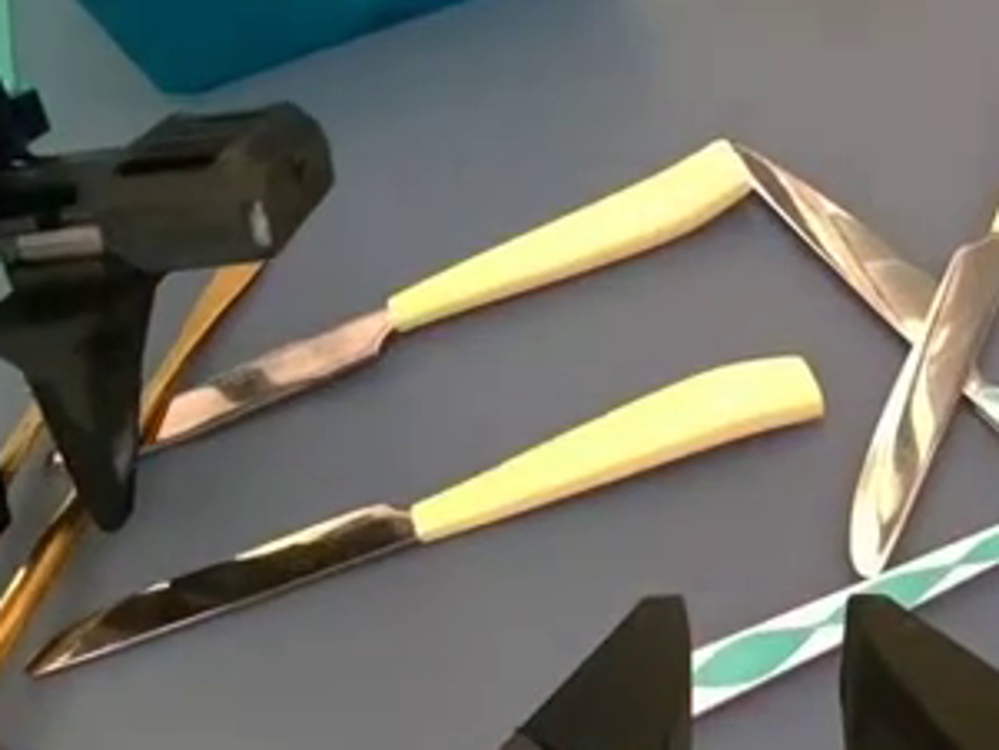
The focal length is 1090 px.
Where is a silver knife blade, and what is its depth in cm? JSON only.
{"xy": [370, 532], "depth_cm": 28.1}
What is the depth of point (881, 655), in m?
0.091
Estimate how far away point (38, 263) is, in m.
0.238
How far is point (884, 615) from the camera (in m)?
0.101
